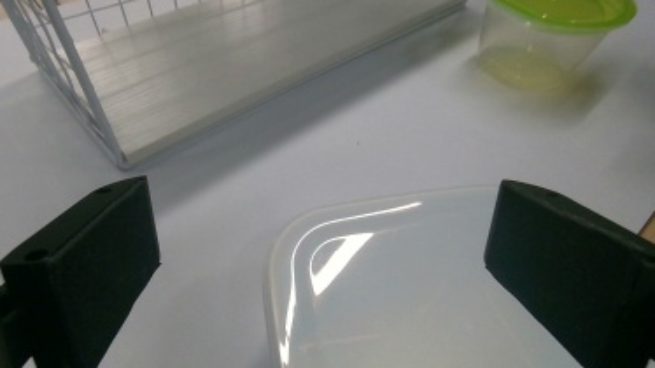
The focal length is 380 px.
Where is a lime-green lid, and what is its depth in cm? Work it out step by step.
Position in the image: (606, 16)
Edges: (517, 12), (634, 12)
Apparent size = 634 - 517 = 117 px
True size ≈ 8.3 cm
Depth = focal length · true size / apparent size = 380 · 8.3 / 117 = 27.0 cm
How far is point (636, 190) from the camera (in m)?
0.25
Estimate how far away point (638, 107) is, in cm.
31.3
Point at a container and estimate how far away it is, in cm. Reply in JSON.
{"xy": [545, 30], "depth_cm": 27.3}
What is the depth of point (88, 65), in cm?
29.6
